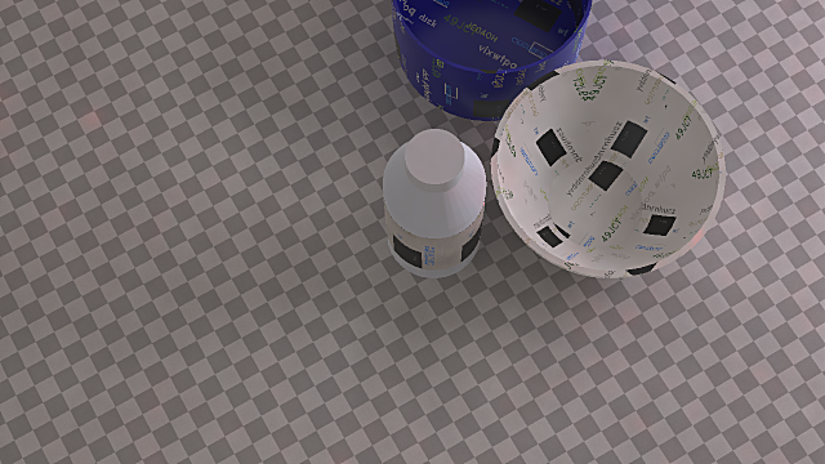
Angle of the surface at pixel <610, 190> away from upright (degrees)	90 deg
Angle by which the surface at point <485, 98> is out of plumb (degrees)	1 deg
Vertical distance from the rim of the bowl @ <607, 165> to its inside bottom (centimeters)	5.8cm
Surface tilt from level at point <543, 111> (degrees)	63 deg
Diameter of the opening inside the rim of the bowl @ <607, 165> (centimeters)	11.9cm
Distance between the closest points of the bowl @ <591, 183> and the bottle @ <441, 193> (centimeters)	0.5cm
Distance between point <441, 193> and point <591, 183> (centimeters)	13.9cm
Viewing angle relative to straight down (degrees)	19 deg
